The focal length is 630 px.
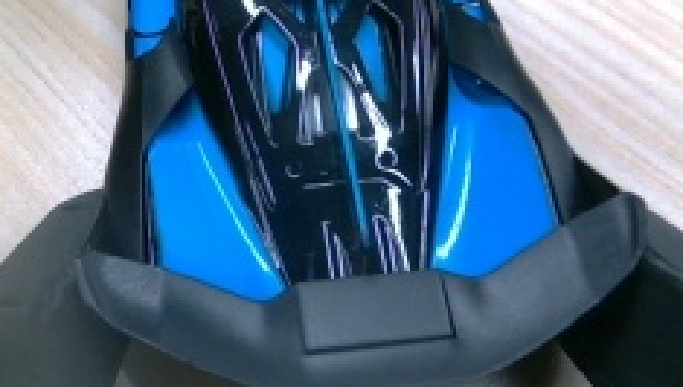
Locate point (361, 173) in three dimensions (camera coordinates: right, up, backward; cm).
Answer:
(0.3, 0.3, -8.5)

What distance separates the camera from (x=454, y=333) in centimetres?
7.2

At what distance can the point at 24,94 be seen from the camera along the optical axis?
0.406 feet

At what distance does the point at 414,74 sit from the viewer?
0.093m

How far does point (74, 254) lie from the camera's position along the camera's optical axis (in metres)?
0.069

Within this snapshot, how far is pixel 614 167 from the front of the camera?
124mm

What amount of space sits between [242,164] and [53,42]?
0.072 meters

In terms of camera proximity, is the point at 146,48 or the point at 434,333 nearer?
the point at 434,333

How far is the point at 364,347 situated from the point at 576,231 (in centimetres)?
2.6

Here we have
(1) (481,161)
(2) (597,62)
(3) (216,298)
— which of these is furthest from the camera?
(2) (597,62)

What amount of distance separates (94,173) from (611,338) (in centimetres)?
9.0

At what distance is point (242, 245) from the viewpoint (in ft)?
0.263

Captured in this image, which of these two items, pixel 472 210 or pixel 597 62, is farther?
pixel 597 62

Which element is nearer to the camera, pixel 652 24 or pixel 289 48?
pixel 289 48

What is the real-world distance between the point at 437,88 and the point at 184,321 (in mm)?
51

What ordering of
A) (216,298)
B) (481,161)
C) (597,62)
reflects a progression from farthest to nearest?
1. (597,62)
2. (481,161)
3. (216,298)

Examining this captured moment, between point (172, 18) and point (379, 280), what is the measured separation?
5.7 cm

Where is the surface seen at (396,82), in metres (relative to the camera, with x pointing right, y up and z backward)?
(0.008, 0.016, -0.092)

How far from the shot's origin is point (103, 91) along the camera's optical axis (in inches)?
4.93

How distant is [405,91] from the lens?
0.092m

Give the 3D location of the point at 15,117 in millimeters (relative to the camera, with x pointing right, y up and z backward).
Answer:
(-65, 15, -121)

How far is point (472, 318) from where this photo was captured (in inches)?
2.86
